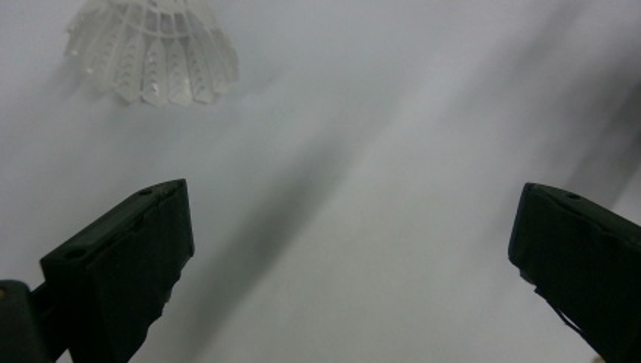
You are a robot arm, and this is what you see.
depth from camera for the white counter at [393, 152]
7 in
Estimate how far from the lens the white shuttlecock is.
6 in
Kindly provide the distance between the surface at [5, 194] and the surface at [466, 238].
9 in
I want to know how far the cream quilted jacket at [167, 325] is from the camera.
Not found
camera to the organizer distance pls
Not in the image
